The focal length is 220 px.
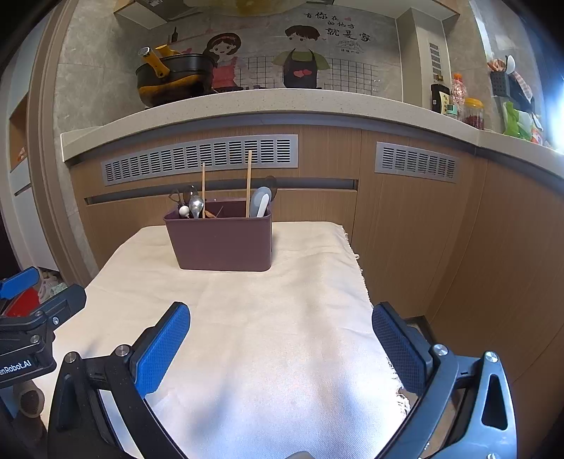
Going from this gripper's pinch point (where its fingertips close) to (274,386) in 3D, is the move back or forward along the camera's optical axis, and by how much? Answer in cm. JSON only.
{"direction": "forward", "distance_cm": 6.2}

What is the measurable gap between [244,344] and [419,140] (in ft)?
1.927

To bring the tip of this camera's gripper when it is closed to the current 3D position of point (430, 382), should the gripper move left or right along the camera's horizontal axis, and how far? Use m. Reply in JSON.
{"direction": "right", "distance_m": 0.049}

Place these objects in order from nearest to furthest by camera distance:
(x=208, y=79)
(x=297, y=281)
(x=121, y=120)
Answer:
1. (x=297, y=281)
2. (x=121, y=120)
3. (x=208, y=79)

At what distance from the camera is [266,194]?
1.205 feet

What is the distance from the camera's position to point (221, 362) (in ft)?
0.708

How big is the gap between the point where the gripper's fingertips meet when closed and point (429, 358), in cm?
9.0

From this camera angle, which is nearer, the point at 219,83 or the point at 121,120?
the point at 121,120

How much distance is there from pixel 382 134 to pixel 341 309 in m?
0.415

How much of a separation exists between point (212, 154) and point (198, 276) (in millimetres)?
291

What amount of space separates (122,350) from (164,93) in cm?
78.0

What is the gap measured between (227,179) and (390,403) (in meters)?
0.527

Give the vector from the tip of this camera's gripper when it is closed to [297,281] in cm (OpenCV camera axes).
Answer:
(2.6, 3.1, 21.5)

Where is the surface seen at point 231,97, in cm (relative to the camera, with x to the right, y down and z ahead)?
(-10.5, -30.6, 38.8)

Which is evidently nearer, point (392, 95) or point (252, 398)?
point (252, 398)

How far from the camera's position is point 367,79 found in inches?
30.97

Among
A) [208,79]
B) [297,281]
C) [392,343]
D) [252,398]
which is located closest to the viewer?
[392,343]

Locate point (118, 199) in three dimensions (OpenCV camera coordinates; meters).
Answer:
(-0.499, -0.125, 0.526)

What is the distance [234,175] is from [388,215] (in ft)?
1.353

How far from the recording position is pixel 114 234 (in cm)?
57.7

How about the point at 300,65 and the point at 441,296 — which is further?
the point at 300,65

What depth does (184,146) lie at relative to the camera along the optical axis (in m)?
0.459

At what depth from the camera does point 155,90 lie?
0.506 m

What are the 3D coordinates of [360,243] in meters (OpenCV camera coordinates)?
(0.220, 0.011, 0.575)

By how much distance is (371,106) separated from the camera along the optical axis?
386 millimetres

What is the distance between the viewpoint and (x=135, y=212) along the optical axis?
21.30 inches

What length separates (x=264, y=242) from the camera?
34.6 centimetres
